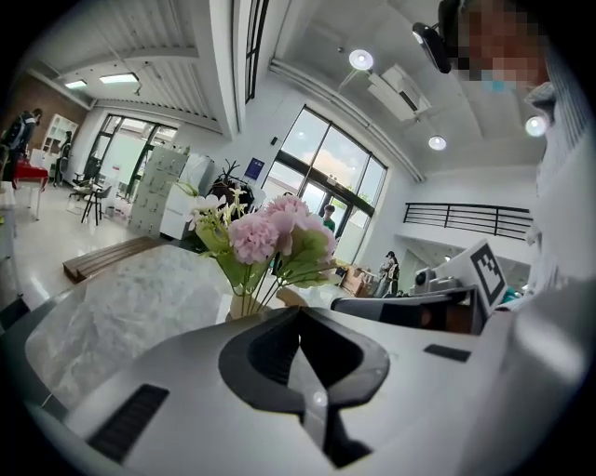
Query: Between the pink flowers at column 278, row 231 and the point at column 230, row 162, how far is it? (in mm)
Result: ~3446 mm
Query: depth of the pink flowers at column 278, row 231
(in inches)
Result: ~4.8 in
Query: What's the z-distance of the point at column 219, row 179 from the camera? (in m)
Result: ~2.203 m
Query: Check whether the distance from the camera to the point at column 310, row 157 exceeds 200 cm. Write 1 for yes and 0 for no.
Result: 1
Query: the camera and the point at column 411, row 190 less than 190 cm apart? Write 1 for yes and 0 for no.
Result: 0
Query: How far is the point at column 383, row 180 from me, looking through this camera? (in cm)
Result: ~437.1 cm
